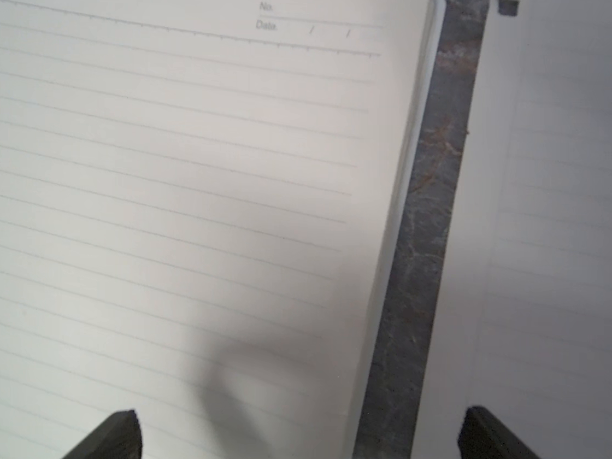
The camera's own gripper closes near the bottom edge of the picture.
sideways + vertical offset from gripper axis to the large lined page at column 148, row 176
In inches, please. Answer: Move the gripper 2.1 inches to the left and 1.9 inches up.
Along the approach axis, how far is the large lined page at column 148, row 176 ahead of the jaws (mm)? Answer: The large lined page at column 148, row 176: 60 millimetres.
